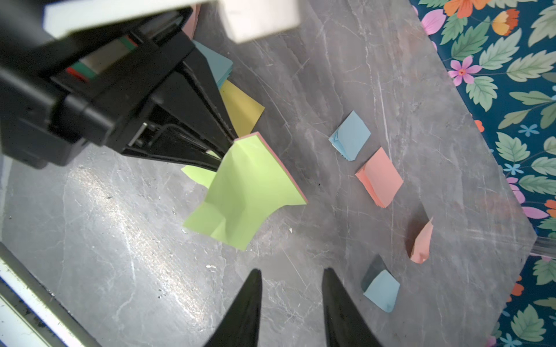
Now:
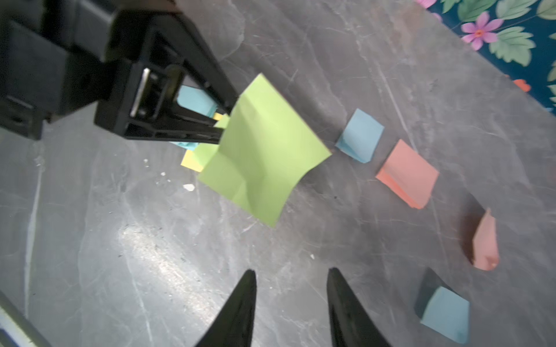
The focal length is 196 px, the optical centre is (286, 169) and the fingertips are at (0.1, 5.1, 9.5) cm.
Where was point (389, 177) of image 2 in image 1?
[366, 177]
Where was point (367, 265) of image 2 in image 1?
[333, 245]
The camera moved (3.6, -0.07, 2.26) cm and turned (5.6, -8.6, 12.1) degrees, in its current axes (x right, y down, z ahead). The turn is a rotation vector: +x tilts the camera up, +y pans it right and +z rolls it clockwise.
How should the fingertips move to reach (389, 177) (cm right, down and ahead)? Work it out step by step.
Same point in image 1: (366, 177)
Lens distortion: small
Corrected for the turn = (366, 177) rotated by (-5.6, 8.6, -12.1) degrees = (405, 176)
Shift in x = 405 - 389 = 16 px
Pixels from centre = 405 - 286 = 119 px
Depth = (focal length × move right - pixels from centre × move ahead) / shift = (196 × 3.6 - 119 × 2.26) / 16 = (705.6 - 268.94) / 16 = 436.66 / 16 = 27.3 cm
Right of the camera = (x - centre x) × depth / focal length = (389 - 286) × 27.3 / 196 = 14.3 cm
Down from the camera = (y - centre y) × depth / focal length = (177 - 169) × 27.3 / 196 = 1.1 cm
From the fingertips = (right, down, depth) - fingertips = (14.3, 1.1, 27.3) - (0.1, 5.1, 9.5) = (14.2, -4.0, 17.8) cm
If I closed now, would that point be between the fingertips? no
